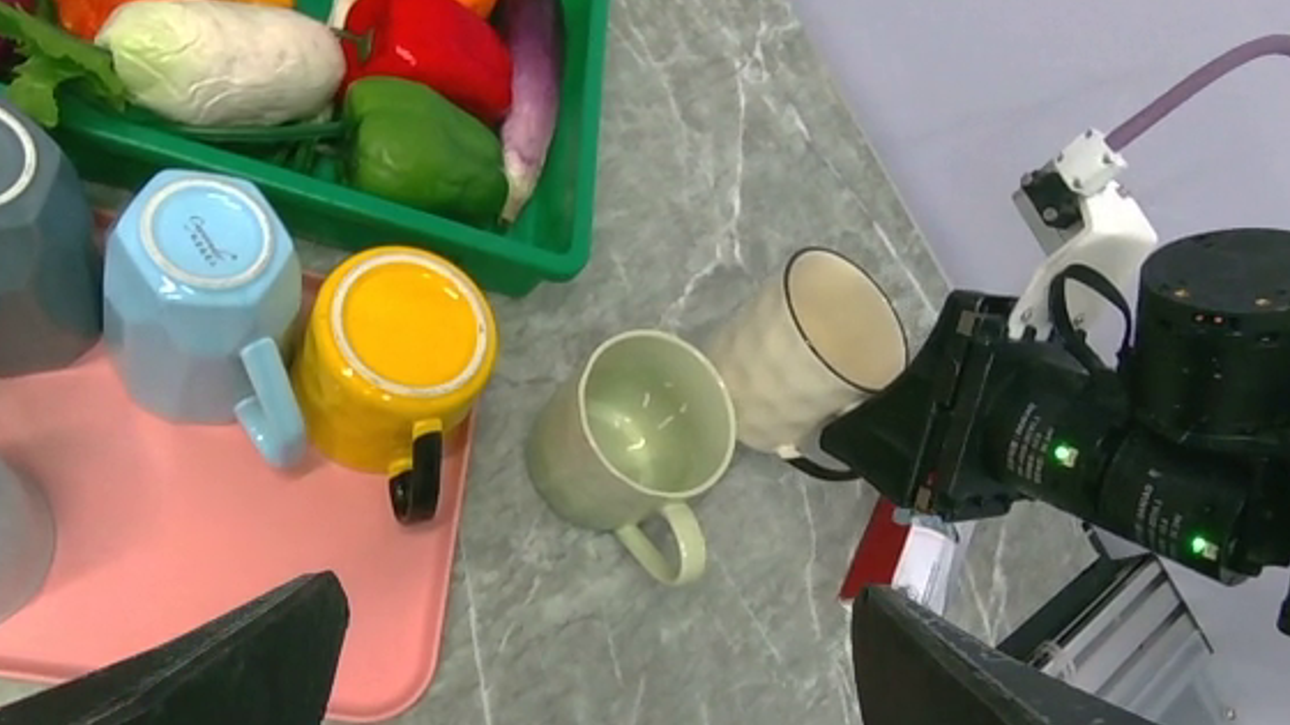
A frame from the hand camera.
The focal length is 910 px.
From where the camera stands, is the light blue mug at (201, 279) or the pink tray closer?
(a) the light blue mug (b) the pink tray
(a)
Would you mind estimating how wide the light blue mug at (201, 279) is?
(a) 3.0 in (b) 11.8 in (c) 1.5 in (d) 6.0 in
(a)
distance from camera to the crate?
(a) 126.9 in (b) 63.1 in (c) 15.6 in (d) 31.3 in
(c)
